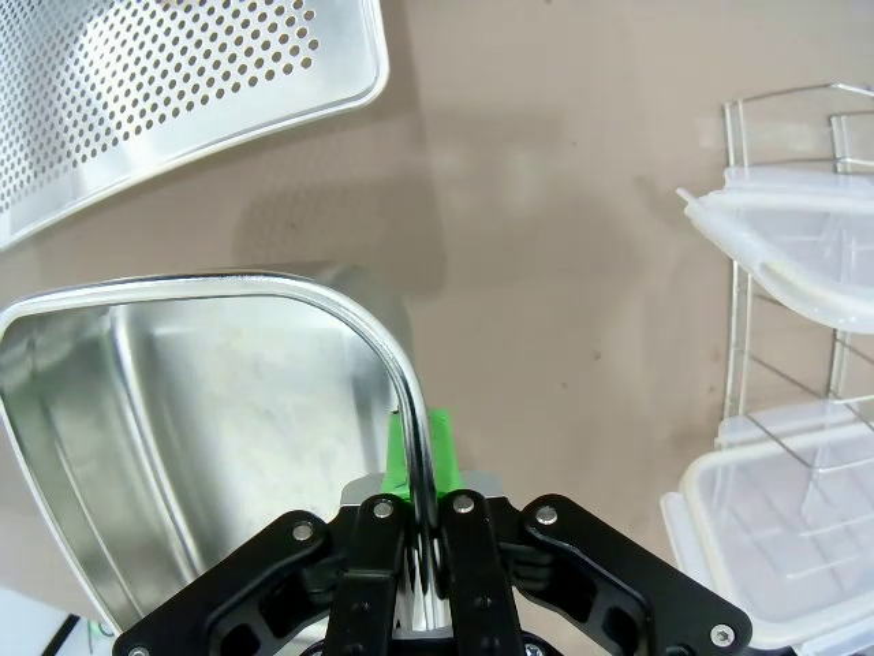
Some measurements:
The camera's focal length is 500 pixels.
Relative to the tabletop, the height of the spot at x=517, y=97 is 0 cm.
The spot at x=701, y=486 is 5 cm above the tabletop.
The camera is 28 cm above the tabletop.
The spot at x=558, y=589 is 20 cm above the tabletop.
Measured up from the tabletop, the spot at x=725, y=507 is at 6 cm.
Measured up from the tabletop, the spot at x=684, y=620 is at 22 cm.
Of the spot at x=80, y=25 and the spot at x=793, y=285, the spot at x=793, y=285 is higher.
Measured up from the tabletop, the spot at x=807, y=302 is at 14 cm.
